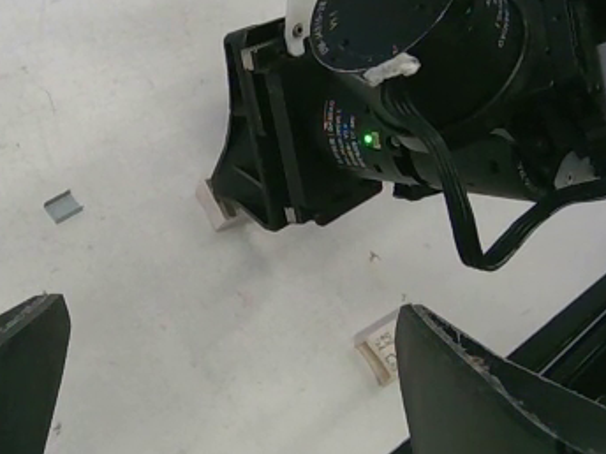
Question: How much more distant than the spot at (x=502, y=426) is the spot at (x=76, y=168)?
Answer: Approximately 31.8 centimeters.

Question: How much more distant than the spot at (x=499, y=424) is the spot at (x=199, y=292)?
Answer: Approximately 31.9 centimeters.

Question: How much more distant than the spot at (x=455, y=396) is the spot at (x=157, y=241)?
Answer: Approximately 30.2 centimeters.

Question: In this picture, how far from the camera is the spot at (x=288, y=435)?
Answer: Approximately 39.6 centimeters.

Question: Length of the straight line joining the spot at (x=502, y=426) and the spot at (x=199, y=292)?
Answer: Approximately 33.2 centimeters.

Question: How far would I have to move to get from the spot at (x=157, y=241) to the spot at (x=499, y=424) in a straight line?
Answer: Approximately 34.0 centimeters.

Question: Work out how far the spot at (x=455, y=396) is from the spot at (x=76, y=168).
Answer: Approximately 34.2 centimeters.

